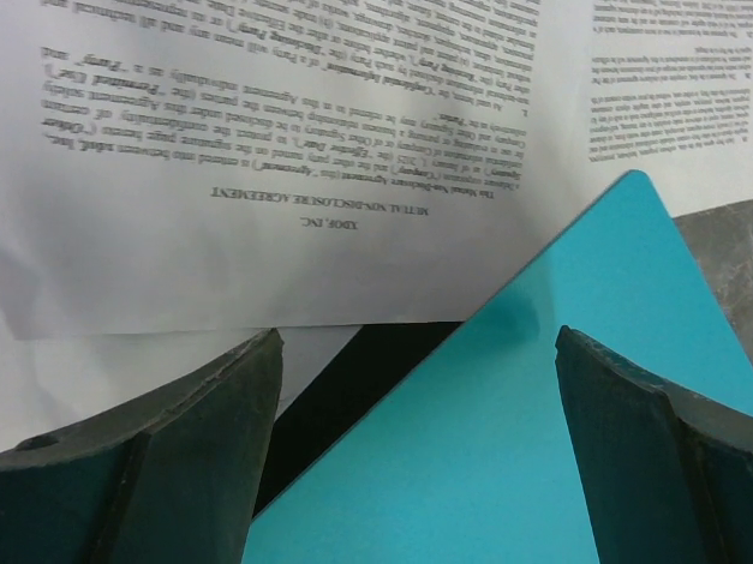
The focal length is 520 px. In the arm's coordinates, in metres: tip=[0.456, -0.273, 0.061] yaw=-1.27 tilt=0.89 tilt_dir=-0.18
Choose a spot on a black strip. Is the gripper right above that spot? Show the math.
Black strip: at (353, 372)
Going straight down, the gripper lands at: (357, 315)
Offset right in the image: about 0.000 m
Offset up in the image: about -0.021 m
Image right, in the arm's axes = (cos(yaw), sin(yaw)) = (cos(-1.27), sin(-1.27)) = (0.296, -0.955)
Image up, in the arm's axes = (-sin(yaw), cos(yaw)) = (0.955, 0.296)
Move = offset right * image right + offset up * image up = 0.000 * (0.296, -0.955) + (-0.021) * (0.955, 0.296) = (-0.020, -0.006) m
Target = tip + move = (0.456, -0.273) + (-0.020, -0.006) = (0.436, -0.279) m
Length of the move = sqrt((-0.020)^2 + (-0.006)^2) = 0.021 m
Lined up (within 0.02 m)? 0.021 >= 0.02, so no
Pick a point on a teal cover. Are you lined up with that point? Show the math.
Teal cover: at (497, 432)
Going straight down, the gripper lands at: (357, 315)
Offset right in the image: about 0.028 m
Offset up in the image: about -0.032 m
Image right, in the arm's axes = (cos(yaw), sin(yaw)) = (cos(-1.27), sin(-1.27)) = (0.296, -0.955)
Image up, in the arm's axes = (-sin(yaw), cos(yaw)) = (0.955, 0.296)
Move = offset right * image right + offset up * image up = 0.028 * (0.296, -0.955) + (-0.032) * (0.955, 0.296) = (-0.022, -0.036) m
Target = tip + move = (0.456, -0.273) + (-0.022, -0.036) = (0.434, -0.309) m
Length of the move = sqrt((-0.022)^2 + (-0.036)^2) = 0.042 m
Lined up (within 0.02 m)? 0.042 >= 0.02, so no
